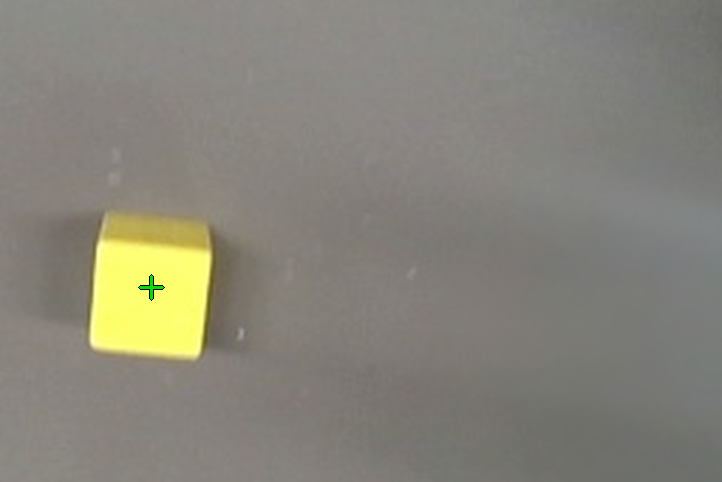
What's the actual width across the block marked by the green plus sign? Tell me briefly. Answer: It measures about 5.2 cm.
